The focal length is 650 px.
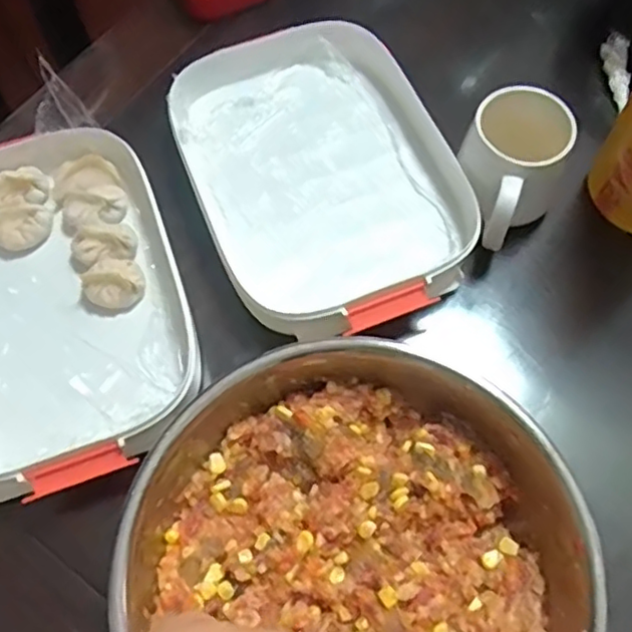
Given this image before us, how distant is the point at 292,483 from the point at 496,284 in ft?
0.86

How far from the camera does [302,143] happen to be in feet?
2.00

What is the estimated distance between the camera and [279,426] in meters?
0.45

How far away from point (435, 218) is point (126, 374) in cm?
29.5

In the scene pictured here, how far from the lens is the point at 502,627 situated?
1.284ft

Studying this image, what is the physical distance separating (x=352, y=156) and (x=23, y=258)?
31.0cm

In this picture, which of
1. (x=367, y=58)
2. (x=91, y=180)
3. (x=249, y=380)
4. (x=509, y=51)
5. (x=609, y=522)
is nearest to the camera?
(x=249, y=380)

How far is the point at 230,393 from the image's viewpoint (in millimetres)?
419

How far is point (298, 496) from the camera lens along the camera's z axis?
17.24 inches

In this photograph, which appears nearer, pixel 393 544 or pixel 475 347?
pixel 393 544

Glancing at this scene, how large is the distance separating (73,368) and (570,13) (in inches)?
27.68

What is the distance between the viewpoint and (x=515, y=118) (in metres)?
0.53

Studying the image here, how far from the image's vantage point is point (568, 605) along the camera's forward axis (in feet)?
1.23

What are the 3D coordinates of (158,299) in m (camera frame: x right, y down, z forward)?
(-0.133, -0.014, 0.544)

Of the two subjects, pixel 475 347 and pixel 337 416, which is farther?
pixel 475 347

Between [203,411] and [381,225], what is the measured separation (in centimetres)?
25.0

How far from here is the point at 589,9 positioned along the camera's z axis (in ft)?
2.55

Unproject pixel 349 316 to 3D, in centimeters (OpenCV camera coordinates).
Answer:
(2.6, 0.0, 50.4)

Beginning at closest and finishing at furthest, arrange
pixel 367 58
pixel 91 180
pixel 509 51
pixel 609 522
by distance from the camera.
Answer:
pixel 609 522 < pixel 91 180 < pixel 367 58 < pixel 509 51

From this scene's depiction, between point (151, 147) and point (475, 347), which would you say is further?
point (151, 147)

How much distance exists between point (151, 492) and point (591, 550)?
0.851 feet

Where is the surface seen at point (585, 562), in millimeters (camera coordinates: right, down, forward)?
(151, 138, 363)

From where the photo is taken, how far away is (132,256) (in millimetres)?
553
